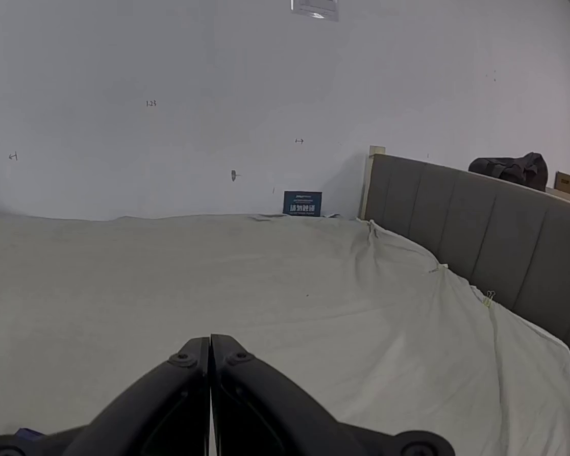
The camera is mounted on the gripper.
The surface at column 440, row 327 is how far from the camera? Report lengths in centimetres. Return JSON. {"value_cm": 55.0}
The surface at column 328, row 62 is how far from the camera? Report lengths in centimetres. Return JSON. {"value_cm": 113.2}
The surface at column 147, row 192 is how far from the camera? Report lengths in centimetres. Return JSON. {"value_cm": 106.9}
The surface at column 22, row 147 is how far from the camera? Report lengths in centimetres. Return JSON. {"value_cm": 82.7}
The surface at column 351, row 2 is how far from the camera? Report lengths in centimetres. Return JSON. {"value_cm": 106.9}
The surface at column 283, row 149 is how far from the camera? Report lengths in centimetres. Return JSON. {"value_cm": 119.1}
